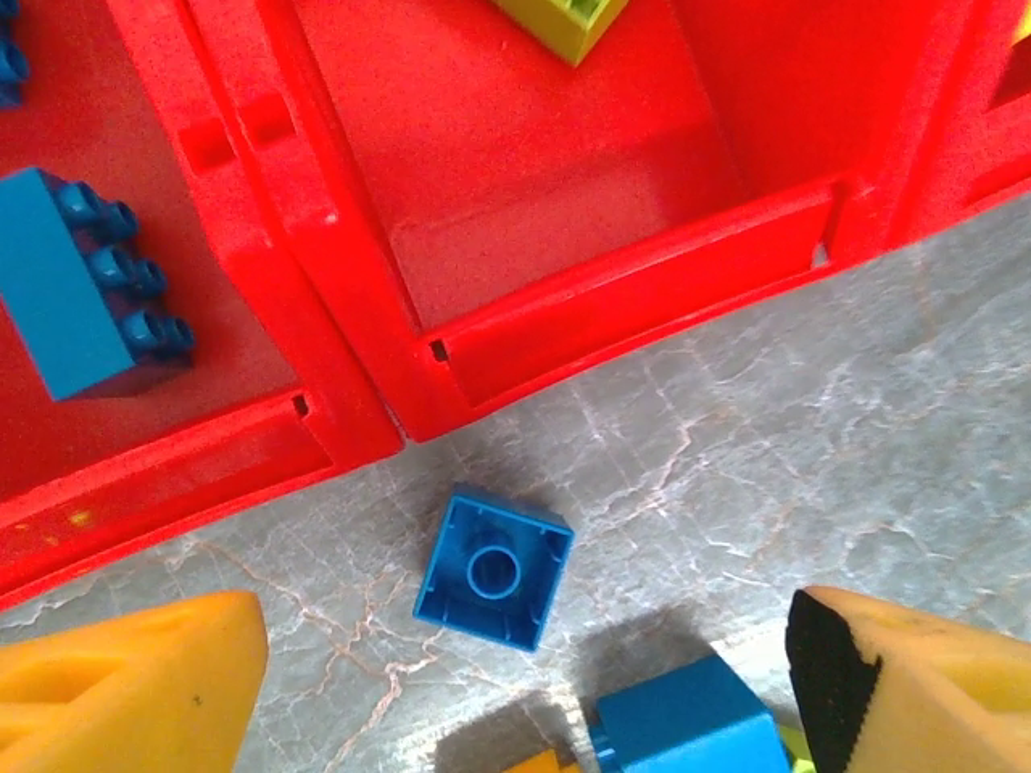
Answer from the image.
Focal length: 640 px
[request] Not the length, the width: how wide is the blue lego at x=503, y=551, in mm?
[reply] Approximately 34 mm.
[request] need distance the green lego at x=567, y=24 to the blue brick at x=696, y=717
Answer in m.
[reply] I get 0.175 m.
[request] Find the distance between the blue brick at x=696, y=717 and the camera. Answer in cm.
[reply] About 15.6 cm.
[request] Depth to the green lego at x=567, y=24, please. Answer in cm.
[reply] The green lego at x=567, y=24 sits about 15.5 cm away.
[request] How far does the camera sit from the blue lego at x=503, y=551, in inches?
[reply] I'd say 6.1 in.
